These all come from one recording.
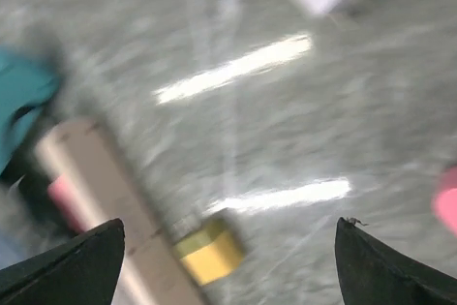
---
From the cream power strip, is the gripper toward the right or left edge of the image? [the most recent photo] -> right
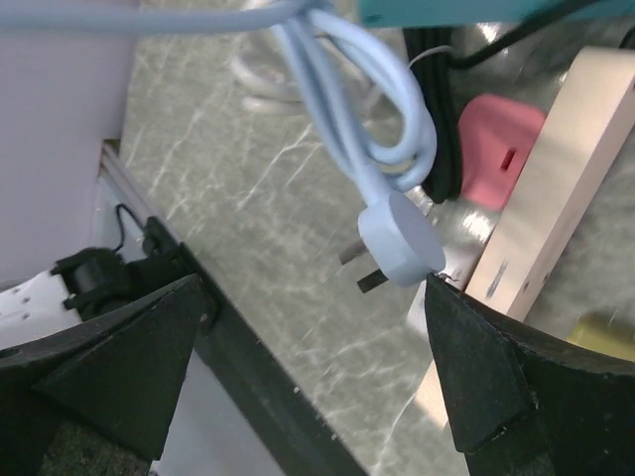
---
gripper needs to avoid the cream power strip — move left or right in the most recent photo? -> left
